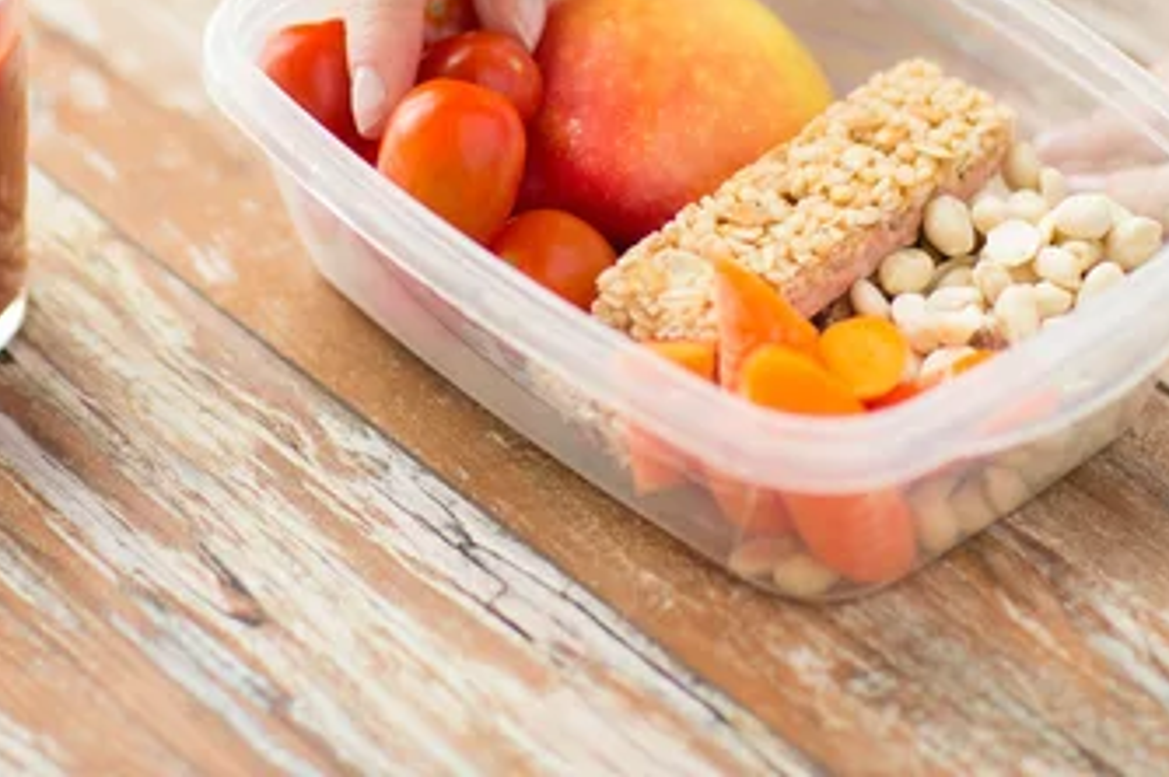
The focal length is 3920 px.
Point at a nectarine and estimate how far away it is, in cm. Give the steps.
Location: (659, 92)
Opposite edges: (530, 169), (782, 22)
Size in the image = √((782 - 530)² + (169 - 22)²) = 292 px
True size ≈ 5.8 cm
Distance = focal length · true size / size in the image = 3920 · 5.8 / 292 = 77.9 cm
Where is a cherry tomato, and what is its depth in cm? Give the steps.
Location: (456, 152)
Opposite edges: (418, 89), (502, 225)
Size in the image = √((502 - 418)² + (225 - 89)²) = 160 px
True size ≈ 3.0 cm
Distance = focal length · true size / size in the image = 3920 · 3.0 / 160 = 73.5 cm
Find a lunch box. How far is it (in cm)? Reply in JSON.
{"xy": [680, 414], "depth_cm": 69.8}
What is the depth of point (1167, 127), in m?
0.766
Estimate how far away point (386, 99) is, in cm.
75.5
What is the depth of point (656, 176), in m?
0.764
